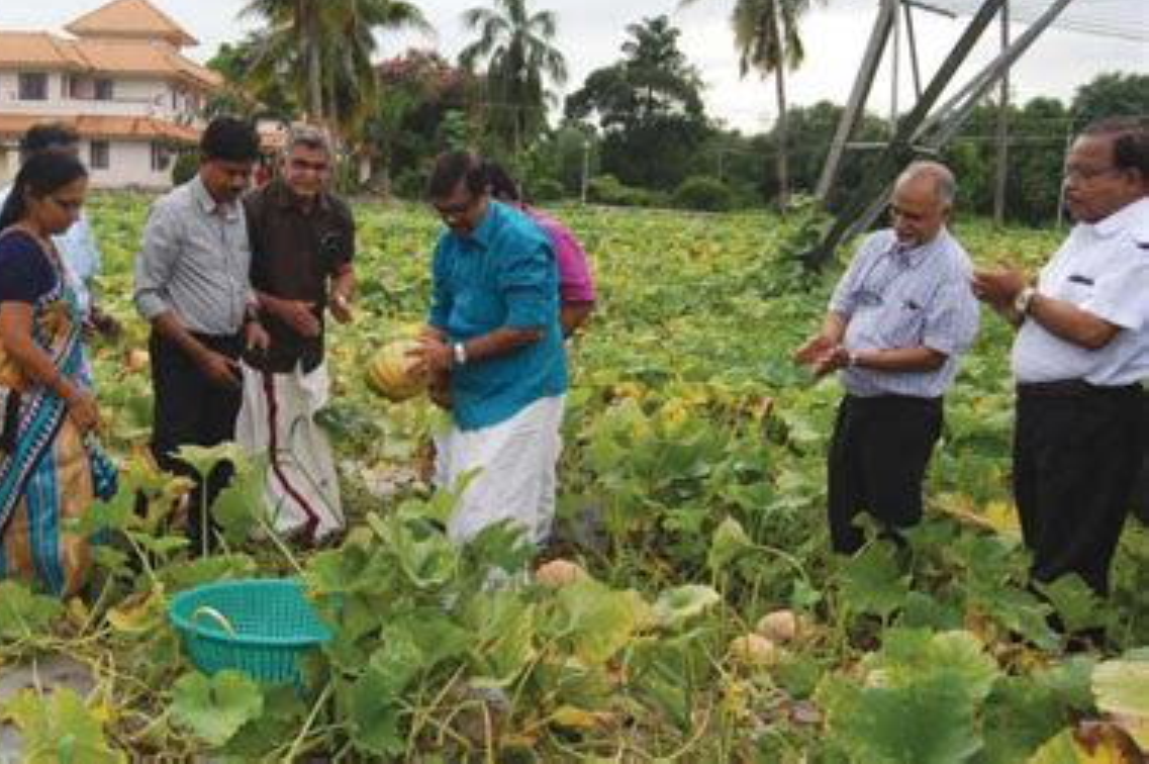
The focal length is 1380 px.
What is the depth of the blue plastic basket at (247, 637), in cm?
307.4
